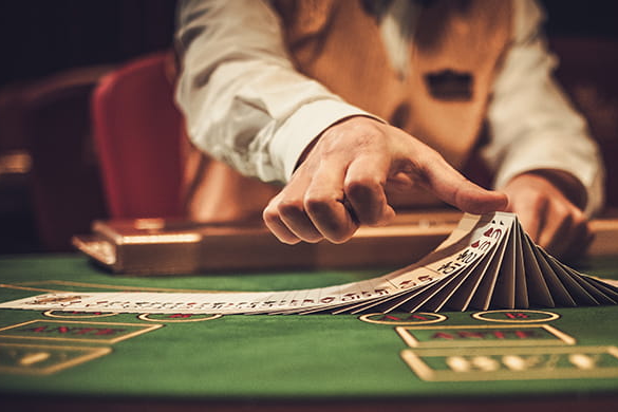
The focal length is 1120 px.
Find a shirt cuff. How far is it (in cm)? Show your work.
Pixel: (307, 130)
Edge pixels: (273, 156), (345, 103)
Span in the image = sqrt((345 - 273)^2 + (156 - 103)^2) = 89 px
Real span ≈ 7.0 cm
Depth = focal length * real span / span in the image = 1120 * 7.0 / 89 = 88.1 cm
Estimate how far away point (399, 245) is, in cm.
98.8
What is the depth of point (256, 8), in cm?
118.8
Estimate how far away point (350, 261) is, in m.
0.974
